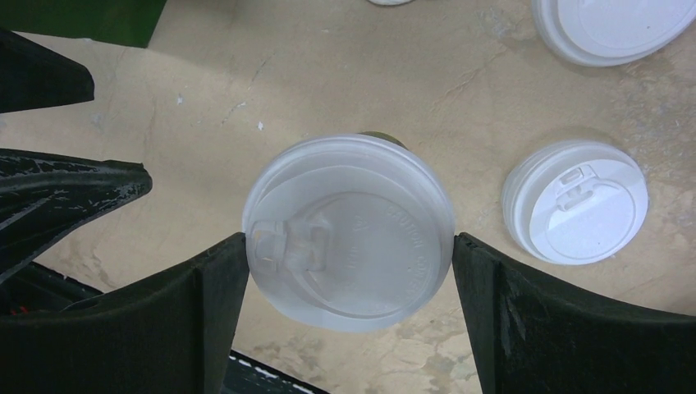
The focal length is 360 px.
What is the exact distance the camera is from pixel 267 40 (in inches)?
10.27

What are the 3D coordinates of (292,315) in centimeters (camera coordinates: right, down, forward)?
(-2.6, 4.8, 15.0)

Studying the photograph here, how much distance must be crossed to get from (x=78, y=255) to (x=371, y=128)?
0.33m

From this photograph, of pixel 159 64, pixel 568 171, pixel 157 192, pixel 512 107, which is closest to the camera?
pixel 568 171

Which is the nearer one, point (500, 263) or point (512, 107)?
point (500, 263)

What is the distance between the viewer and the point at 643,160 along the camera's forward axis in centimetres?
24.2

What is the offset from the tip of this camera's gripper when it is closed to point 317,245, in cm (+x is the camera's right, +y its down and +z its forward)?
(-1.3, 0.1, -1.2)

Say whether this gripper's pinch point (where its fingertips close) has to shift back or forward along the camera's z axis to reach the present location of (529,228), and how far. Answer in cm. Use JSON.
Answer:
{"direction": "forward", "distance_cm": 8.8}

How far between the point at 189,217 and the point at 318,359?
0.601 ft

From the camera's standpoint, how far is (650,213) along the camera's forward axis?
9.91 inches

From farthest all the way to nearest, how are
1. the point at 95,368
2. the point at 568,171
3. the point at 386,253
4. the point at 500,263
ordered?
the point at 568,171 → the point at 386,253 → the point at 500,263 → the point at 95,368

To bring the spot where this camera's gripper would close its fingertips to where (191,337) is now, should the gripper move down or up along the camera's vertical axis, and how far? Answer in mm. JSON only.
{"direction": "down", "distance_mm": 21}

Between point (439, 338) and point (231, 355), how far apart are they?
0.21 meters

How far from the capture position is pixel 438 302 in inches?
11.99

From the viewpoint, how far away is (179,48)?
27.4cm

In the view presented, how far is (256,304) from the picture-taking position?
340 millimetres

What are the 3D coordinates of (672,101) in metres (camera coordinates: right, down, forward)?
(0.206, -0.066, 0.228)

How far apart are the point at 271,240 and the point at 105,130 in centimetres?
26.4

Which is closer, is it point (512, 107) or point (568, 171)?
point (568, 171)

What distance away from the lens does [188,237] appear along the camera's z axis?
1.081ft

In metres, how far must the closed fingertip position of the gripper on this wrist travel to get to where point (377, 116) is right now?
0.14

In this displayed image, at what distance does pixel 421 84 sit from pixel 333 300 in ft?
0.56

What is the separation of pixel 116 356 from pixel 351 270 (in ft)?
0.28

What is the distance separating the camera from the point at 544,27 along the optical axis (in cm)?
21.6

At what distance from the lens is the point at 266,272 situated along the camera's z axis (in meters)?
0.14

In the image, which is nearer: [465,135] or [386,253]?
[386,253]

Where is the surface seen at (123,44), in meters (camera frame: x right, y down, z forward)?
(-0.168, -0.115, 0.256)
